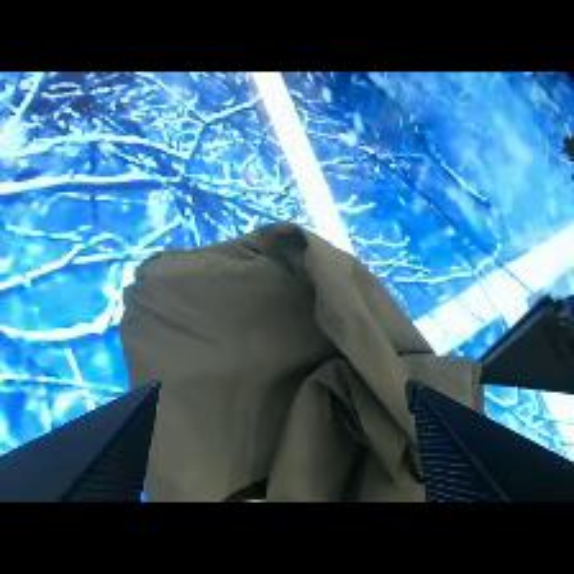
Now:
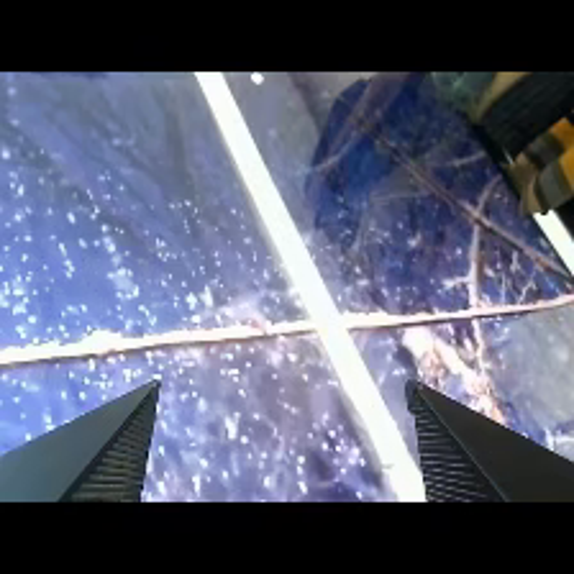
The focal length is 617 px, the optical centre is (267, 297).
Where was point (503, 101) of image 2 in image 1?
out of view
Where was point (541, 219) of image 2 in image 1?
out of view
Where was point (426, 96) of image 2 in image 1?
out of view
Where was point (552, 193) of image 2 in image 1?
out of view
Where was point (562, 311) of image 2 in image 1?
out of view
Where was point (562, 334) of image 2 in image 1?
out of view
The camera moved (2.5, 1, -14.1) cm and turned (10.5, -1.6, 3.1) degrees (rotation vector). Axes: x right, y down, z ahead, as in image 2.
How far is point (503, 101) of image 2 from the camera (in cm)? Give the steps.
Same point in image 1: out of view, so can't triangulate
Depth: about 100.9 cm
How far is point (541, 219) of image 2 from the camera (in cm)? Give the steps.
Same point in image 1: out of view, so can't triangulate
Depth: about 97.2 cm
